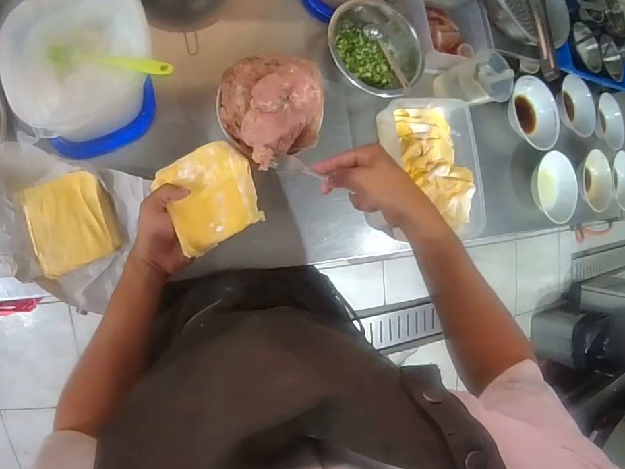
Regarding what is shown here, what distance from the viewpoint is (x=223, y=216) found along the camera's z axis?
1.733 feet

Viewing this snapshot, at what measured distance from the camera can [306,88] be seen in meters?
0.507

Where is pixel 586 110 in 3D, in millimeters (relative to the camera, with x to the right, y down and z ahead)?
(732, -327, 889)

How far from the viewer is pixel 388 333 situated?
1.753 meters

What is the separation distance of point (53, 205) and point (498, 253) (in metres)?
2.014

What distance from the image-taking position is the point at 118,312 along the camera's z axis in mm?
429

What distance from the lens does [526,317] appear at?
218.4cm

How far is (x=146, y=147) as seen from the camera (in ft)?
1.836

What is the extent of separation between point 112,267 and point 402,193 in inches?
15.91

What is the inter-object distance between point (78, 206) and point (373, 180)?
39.0 centimetres

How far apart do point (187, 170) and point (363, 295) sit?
131.3cm

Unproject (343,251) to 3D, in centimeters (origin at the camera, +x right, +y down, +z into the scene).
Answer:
(5.2, 2.9, 70.3)

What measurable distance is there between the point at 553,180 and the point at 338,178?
2.170 feet

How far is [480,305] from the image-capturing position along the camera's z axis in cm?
39.8

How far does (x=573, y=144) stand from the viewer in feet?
2.874

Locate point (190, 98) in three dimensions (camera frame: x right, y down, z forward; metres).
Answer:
(-0.181, -0.203, 0.578)

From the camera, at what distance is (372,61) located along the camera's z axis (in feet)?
2.173

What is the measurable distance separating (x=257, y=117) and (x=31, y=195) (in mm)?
334
